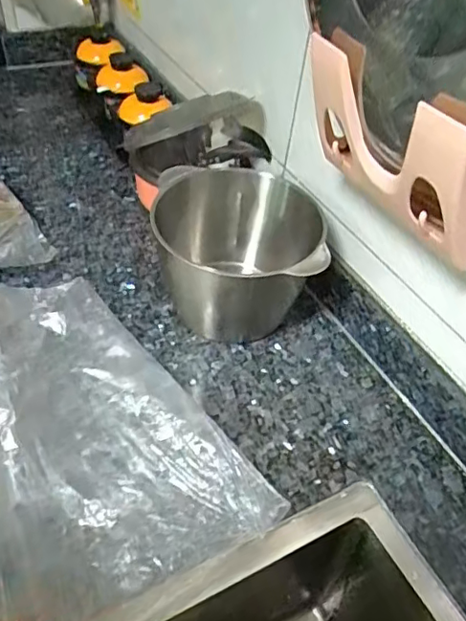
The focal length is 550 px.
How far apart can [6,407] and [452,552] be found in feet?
1.401

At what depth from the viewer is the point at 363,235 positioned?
0.632m

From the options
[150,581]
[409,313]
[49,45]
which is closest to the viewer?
[150,581]

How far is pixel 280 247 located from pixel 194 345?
150 millimetres

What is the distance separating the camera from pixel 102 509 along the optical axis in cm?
47.6

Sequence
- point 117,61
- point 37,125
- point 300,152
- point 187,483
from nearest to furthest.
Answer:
point 187,483 → point 300,152 → point 117,61 → point 37,125

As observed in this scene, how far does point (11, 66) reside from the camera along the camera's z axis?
108.5 cm

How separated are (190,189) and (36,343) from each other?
248mm

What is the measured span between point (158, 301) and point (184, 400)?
0.502 feet

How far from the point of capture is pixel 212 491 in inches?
19.76

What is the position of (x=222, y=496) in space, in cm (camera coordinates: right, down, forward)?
(-1.0, 16.9, 49.9)

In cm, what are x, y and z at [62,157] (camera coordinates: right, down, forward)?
(-27.0, -24.2, 87.0)

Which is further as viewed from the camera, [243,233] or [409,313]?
[243,233]

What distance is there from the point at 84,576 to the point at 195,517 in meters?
0.102

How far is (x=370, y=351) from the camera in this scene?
63.6cm

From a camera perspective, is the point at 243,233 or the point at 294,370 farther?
the point at 243,233

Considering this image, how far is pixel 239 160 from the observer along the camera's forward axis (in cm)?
68.7

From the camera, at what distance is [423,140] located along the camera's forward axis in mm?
387

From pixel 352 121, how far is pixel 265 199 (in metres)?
0.184

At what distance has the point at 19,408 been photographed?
523 millimetres

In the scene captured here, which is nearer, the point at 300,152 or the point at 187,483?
the point at 187,483

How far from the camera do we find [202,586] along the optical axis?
0.448 meters

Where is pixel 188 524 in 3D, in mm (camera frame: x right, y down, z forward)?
(-39, 188, 480)
